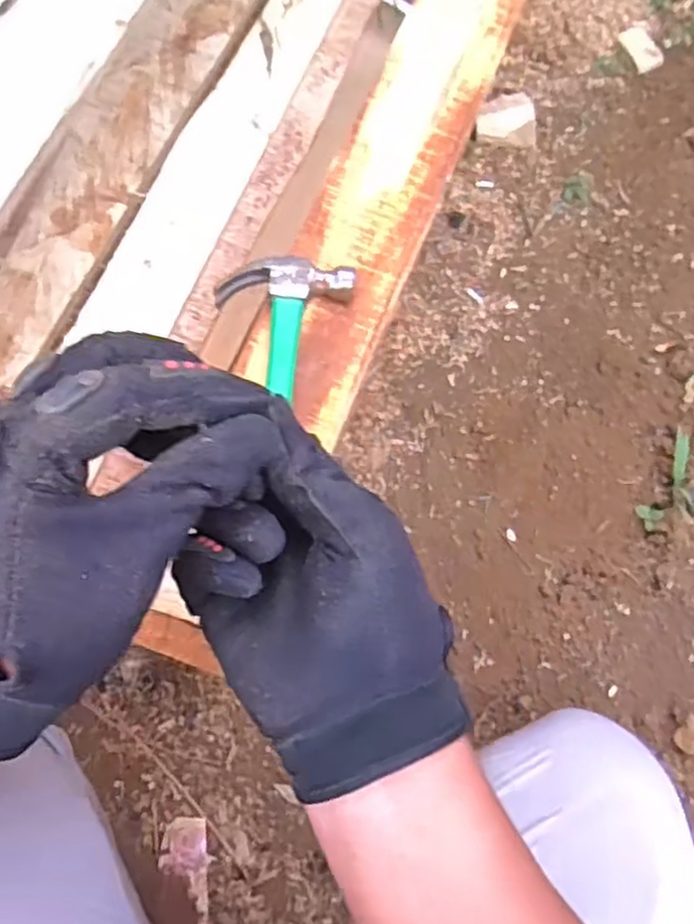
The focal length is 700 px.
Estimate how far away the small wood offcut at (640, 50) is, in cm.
106.9
